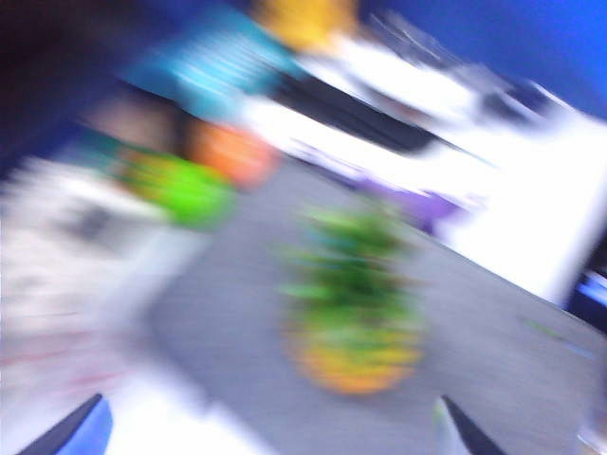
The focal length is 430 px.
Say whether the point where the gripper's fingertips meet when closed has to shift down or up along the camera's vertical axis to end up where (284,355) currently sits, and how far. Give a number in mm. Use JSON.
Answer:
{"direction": "down", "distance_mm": 84}

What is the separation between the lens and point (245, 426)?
0.380m

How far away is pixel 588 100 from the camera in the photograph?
58.3 cm

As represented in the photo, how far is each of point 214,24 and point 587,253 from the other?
0.616 m

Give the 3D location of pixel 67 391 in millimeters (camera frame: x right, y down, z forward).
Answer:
(-238, 159, 422)

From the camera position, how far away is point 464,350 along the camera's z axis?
405 millimetres

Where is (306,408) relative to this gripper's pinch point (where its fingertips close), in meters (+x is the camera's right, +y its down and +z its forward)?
(0.005, 0.122, 0.290)

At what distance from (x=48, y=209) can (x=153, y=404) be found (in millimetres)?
252

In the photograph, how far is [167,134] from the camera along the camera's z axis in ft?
1.838

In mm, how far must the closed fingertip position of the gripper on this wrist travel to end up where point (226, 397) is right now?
328

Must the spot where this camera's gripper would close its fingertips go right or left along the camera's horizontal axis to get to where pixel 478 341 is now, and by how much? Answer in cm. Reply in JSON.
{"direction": "right", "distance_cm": 16.7}

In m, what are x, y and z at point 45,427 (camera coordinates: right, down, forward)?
(-0.253, 0.190, 0.411)

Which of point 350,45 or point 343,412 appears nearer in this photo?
point 343,412

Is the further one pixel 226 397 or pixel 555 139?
pixel 555 139

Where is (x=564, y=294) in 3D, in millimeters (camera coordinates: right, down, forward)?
(262, 68, 448)

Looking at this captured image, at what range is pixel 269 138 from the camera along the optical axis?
0.523 m

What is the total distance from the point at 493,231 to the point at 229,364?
0.327 metres

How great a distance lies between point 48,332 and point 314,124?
37.1 centimetres

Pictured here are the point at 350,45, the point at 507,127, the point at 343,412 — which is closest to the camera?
the point at 343,412

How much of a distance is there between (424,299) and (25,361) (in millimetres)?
394

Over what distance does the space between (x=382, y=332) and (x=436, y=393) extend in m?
0.090

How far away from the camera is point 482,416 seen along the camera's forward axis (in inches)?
14.71

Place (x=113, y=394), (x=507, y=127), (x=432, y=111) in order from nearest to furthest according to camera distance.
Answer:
1. (x=113, y=394)
2. (x=432, y=111)
3. (x=507, y=127)

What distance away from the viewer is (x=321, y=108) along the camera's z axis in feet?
1.813

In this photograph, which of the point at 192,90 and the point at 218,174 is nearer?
the point at 218,174

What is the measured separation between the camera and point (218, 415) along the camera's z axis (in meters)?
0.407

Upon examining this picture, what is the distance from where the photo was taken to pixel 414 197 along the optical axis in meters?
0.485
